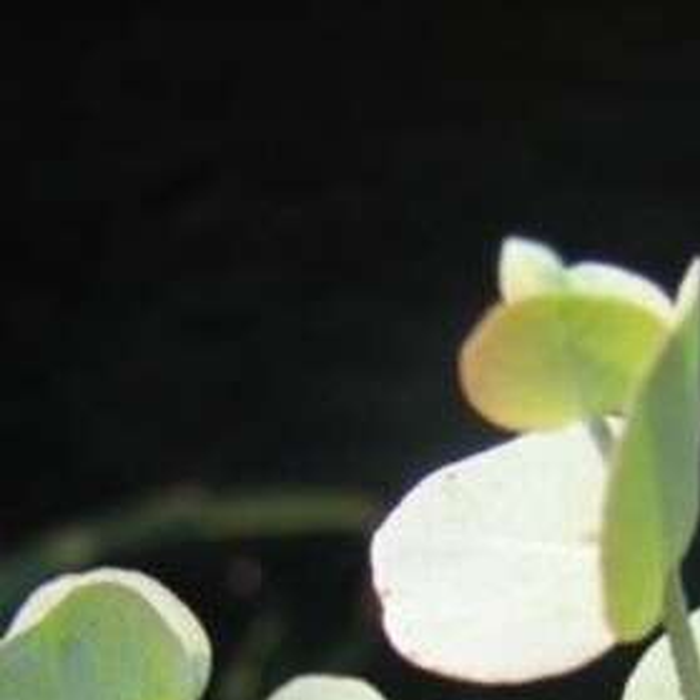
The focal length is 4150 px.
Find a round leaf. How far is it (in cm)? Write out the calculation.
Location: (658, 472)
Edges: (628, 638), (698, 262)
Size in the image = sqrt((698 - 628)^2 + (638 - 262)^2) = 382 px
True size: about 4.7 cm
Depth = focal length * true size / size in the image = 4150 * 4.7 / 382 = 51.1 cm
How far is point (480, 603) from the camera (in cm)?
53.9
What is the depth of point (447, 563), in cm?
54.6
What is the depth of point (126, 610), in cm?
56.0
